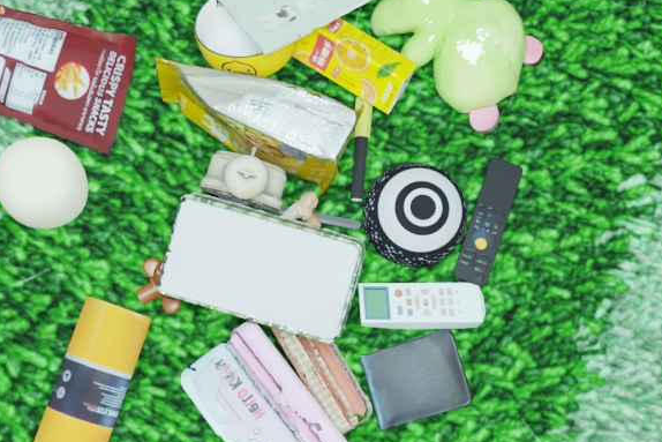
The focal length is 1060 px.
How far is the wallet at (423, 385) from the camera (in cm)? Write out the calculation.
Endpoints: (370, 396), (462, 367)
Actual size ≈ 10.9 cm
Size in pixels = √((462 − 370)² + (396 − 367)²) = 96 px
Depth = focal length × actual size ÷ size in pixels = 1060 × 10.9 ÷ 96 = 120.4 cm
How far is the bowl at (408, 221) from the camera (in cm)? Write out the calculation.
Endpoints: (363, 213), (466, 213)
Actual size ≈ 11.7 cm
Size in pixels = 466 − 363 = 103 px
Depth = focal length × actual size ÷ size in pixels = 1060 × 11.7 ÷ 103 = 120.4 cm
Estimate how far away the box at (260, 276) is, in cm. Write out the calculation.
Endpoints: (169, 239), (355, 294)
Actual size ≈ 20.5 cm
Size in pixels = √((355 − 169)² + (294 − 239)²) = 194 px
Depth = focal length × actual size ÷ size in pixels = 1060 × 20.5 ÷ 194 = 112.0 cm
